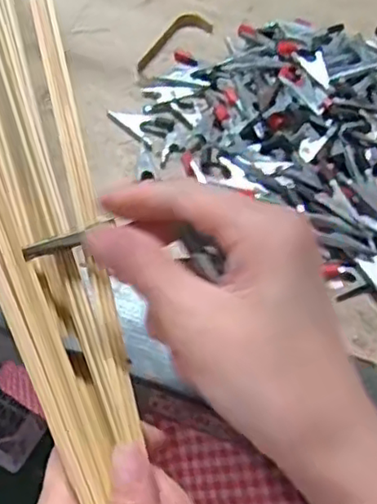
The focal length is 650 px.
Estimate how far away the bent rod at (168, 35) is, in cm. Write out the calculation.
Edges: (136, 68), (211, 24)
Physical size ≈ 6.4 cm
Apparent size = sqrt((211 - 136)^2 + (68 - 24)^2) = 87 px
Distance = focal length * physical size / apparent size = 650 * 6.4 / 87 = 47.8 cm
